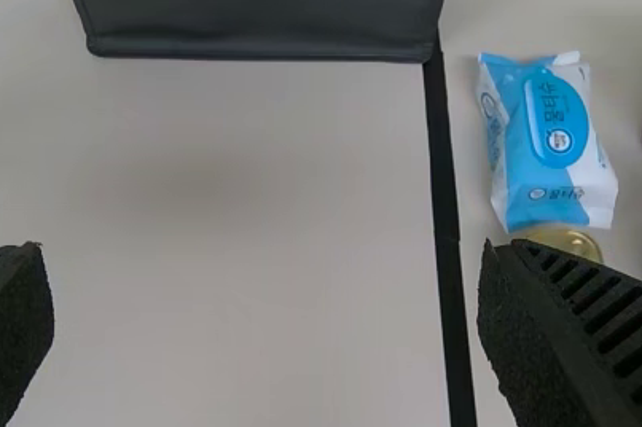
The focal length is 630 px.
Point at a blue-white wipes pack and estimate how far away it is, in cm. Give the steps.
Location: (551, 168)
Opposite edges: (487, 148), (595, 134)
Size in the image = √((595 - 487)² + (148 - 134)²) = 109 px
Real size ≈ 7.7 cm
Depth = focal length × real size / size in the image = 630 × 7.7 / 109 = 44.5 cm
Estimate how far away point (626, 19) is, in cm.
56.9
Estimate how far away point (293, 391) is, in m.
0.425
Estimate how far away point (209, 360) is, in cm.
43.3
